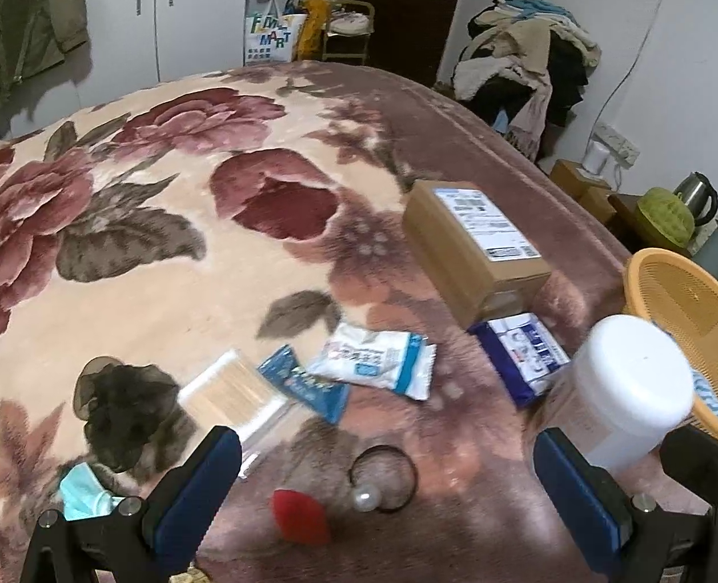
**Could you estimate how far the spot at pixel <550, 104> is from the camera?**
Approx. 124 cm.

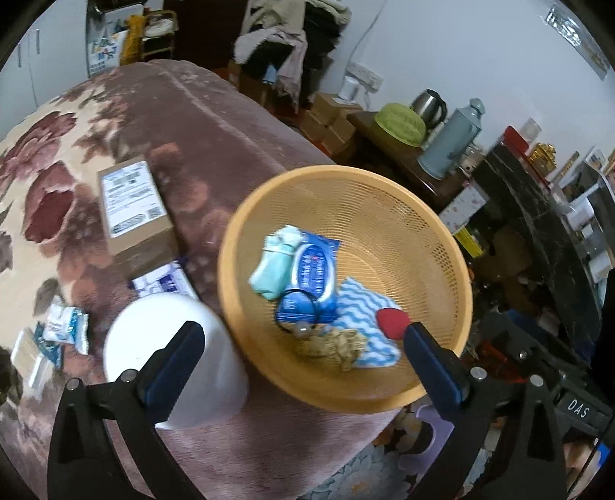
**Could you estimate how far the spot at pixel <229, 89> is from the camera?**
Approx. 57 cm.

